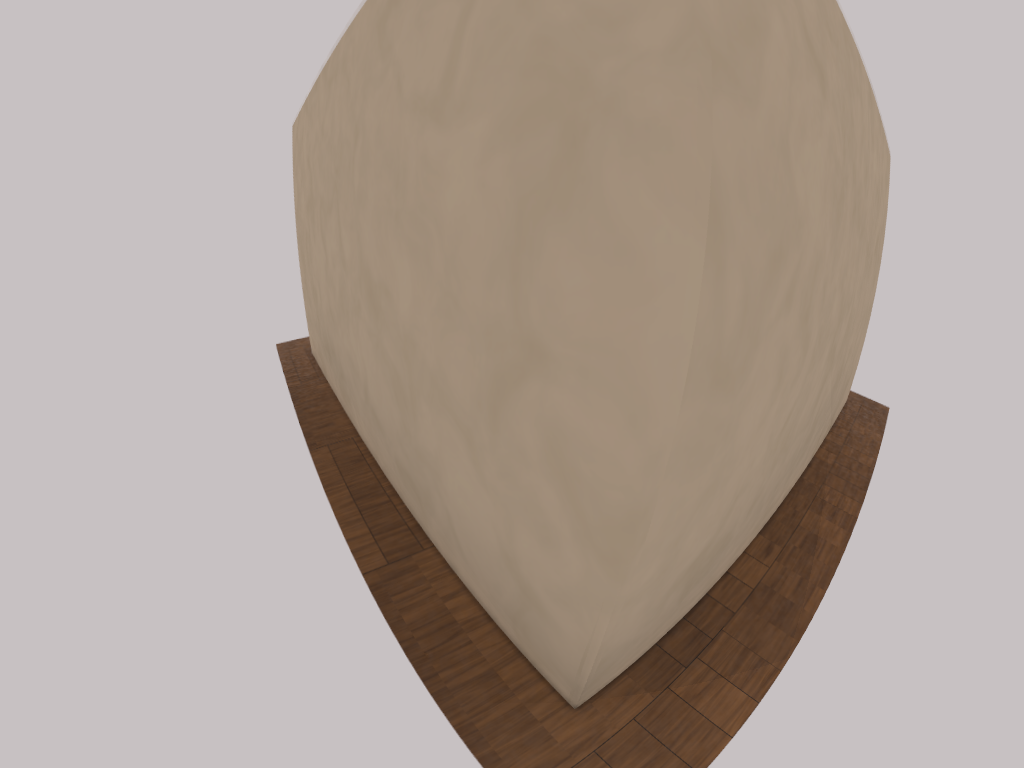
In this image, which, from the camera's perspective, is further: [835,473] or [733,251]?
[835,473]

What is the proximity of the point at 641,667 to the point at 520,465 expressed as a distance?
3.974ft

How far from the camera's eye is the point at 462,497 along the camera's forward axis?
5.193 ft

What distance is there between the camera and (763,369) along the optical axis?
3.180ft

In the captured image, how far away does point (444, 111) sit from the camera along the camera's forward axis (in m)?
1.009

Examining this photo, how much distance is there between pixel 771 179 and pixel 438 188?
0.929 m

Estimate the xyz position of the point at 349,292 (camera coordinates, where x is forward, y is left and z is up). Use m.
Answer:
(2.369, 1.019, 0.574)

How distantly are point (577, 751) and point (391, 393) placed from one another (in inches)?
74.23

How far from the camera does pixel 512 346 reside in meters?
1.026

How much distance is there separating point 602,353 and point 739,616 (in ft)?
5.909

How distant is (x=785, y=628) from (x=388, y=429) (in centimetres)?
248.1

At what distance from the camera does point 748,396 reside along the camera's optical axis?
95.5cm

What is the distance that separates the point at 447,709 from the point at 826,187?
241.0 cm

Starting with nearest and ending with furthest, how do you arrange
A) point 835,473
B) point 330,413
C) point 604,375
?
point 604,375 → point 835,473 → point 330,413

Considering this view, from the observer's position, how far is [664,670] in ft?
4.640

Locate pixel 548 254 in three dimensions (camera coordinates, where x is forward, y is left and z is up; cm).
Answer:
(82.8, -7.7, 27.4)

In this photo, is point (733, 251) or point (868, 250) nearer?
point (733, 251)

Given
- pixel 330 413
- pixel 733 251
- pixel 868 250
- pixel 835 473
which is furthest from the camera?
pixel 330 413

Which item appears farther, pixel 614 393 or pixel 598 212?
pixel 614 393

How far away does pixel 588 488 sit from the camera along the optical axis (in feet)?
2.985

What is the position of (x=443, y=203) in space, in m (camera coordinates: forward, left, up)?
(1.139, 0.208, 0.547)

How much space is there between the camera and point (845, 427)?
322.7cm

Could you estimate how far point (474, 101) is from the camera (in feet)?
2.900
